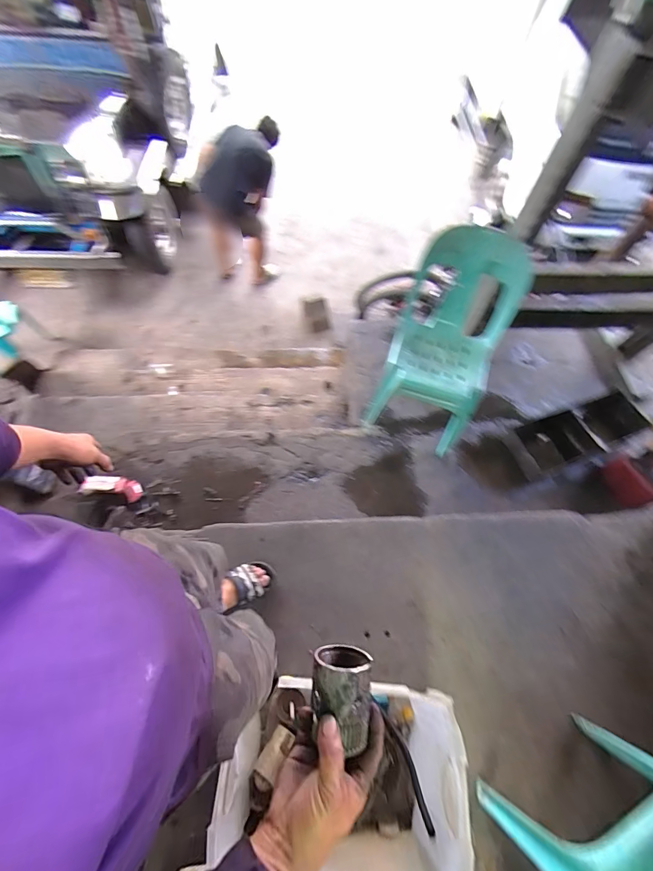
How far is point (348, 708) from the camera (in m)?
0.383
